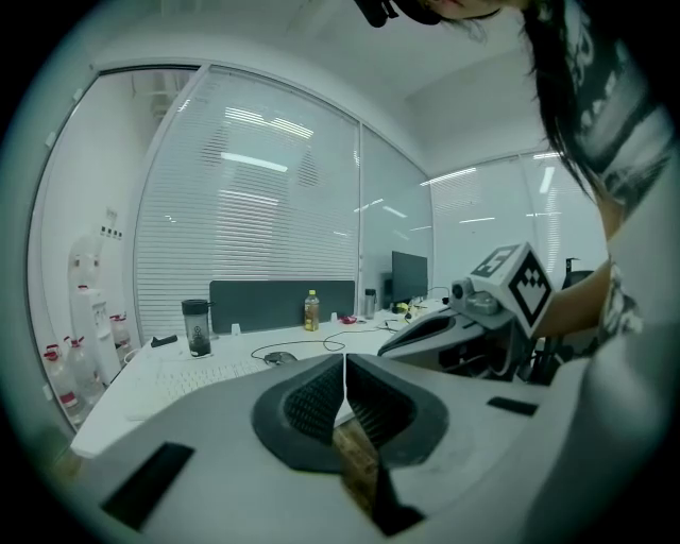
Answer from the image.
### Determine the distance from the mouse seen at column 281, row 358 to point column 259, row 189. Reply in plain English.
The estimated distance from point column 259, row 189 to the mouse seen at column 281, row 358 is 78.5 cm.

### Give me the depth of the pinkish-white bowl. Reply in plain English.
I'd need a view that shows the pinkish-white bowl, and this one doesn't.

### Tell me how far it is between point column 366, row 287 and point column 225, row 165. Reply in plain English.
The Euclidean distance from point column 366, row 287 to point column 225, row 165 measures 113.9 cm.

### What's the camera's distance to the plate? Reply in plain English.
I don't see any plate in this image.

